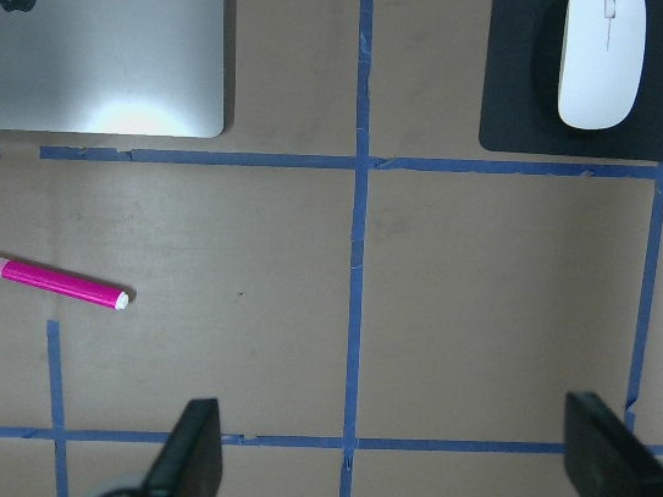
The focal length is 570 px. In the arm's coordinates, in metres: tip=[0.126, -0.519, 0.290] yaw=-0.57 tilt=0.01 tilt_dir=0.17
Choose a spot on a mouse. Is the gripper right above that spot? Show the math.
Mouse: at (603, 50)
Spot straight below the gripper: (359, 238)
Gap right in the picture ≈ 0.177 m
Gap up in the picture ≈ 0.139 m
Picture right, in the arm's axes = (cos(yaw), sin(yaw)) = (cos(-0.57), sin(-0.57)) = (0.842, -0.540)
Picture up, in the arm's axes = (-sin(yaw), cos(yaw)) = (0.540, 0.842)
Move = gap right · picture right + gap up · picture up = 0.177 · (0.842, -0.540) + 0.139 · (0.540, 0.842) = (0.224, 0.021) m
New position = tip + move = (0.126, -0.519) + (0.224, 0.021) = (0.350, -0.498) m
Length of the move = √(0.224² + 0.021²) = 0.225 m
Lined up (within 0.02 m)? 0.225 ≥ 0.02, so no
